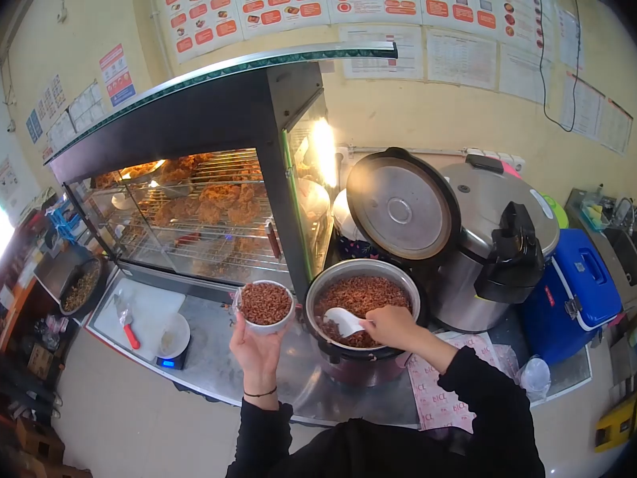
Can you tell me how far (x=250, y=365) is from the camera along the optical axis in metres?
0.320

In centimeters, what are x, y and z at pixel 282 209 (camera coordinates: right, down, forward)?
(-6.0, -4.9, 40.7)

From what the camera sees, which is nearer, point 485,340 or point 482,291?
point 482,291

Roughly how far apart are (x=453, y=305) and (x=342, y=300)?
1.026 ft

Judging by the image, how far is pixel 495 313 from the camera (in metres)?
0.532

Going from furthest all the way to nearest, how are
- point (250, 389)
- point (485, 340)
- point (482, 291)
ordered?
point (485, 340) > point (482, 291) > point (250, 389)

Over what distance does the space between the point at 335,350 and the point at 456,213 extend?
326 mm

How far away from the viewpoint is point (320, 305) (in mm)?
517

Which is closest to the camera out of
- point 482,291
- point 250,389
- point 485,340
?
point 250,389

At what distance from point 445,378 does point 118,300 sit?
111.9cm

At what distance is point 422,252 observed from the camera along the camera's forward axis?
508 mm

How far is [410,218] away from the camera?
484 millimetres

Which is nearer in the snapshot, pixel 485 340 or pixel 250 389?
pixel 250 389

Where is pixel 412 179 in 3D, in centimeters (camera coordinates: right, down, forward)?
(17.3, -10.8, 42.1)

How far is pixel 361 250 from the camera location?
0.698 meters

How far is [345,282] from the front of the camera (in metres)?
0.589

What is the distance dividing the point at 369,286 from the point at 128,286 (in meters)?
1.003

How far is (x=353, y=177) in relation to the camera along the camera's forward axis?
21.05 inches

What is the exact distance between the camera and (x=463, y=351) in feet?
1.038

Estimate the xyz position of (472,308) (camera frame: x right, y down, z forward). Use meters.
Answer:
(0.412, 0.185, 0.543)

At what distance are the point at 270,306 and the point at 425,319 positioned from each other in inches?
19.34

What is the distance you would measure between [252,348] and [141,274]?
795 mm
